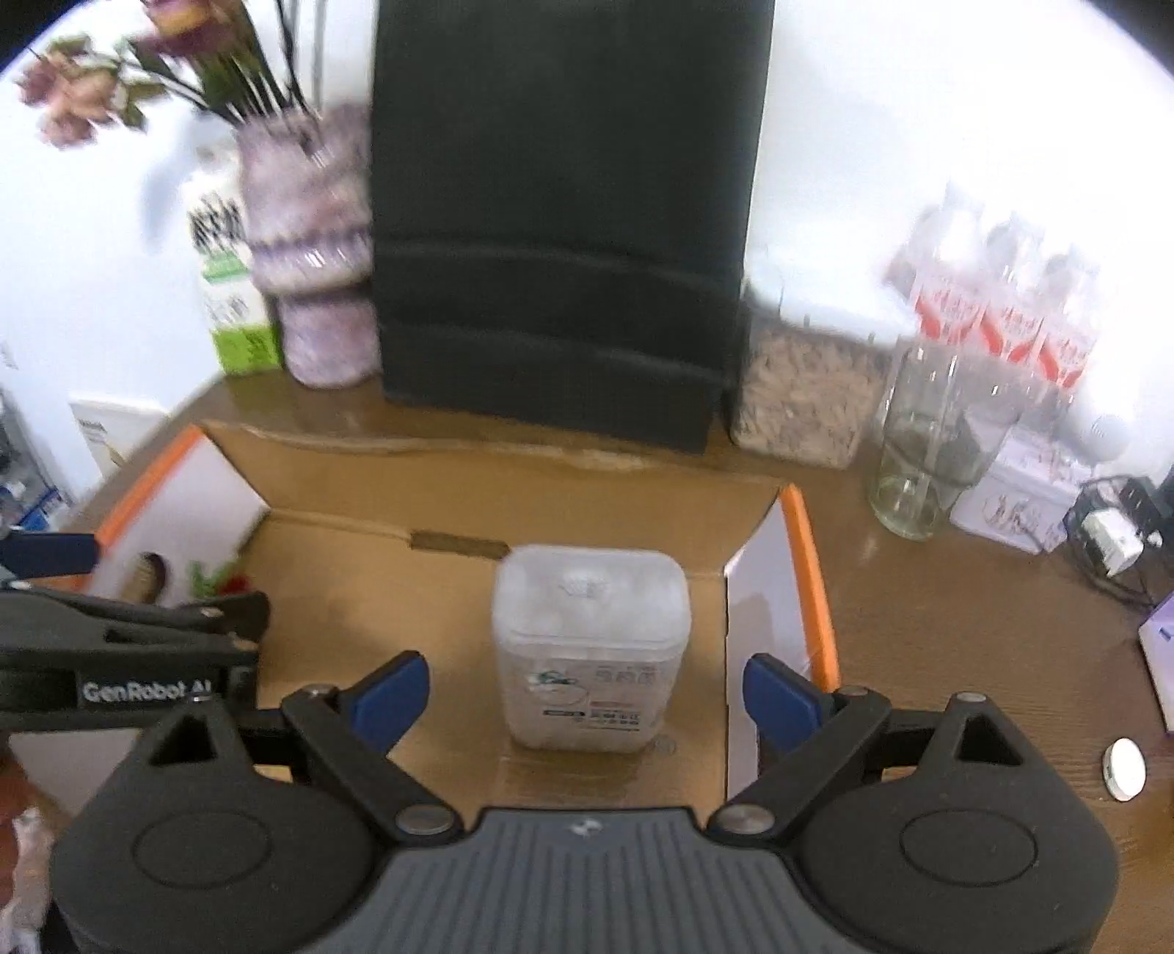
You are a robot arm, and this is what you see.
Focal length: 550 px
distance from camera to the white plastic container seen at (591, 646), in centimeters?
It's 17.3 centimeters away.

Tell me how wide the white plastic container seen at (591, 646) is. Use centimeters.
About 6.2 centimeters.

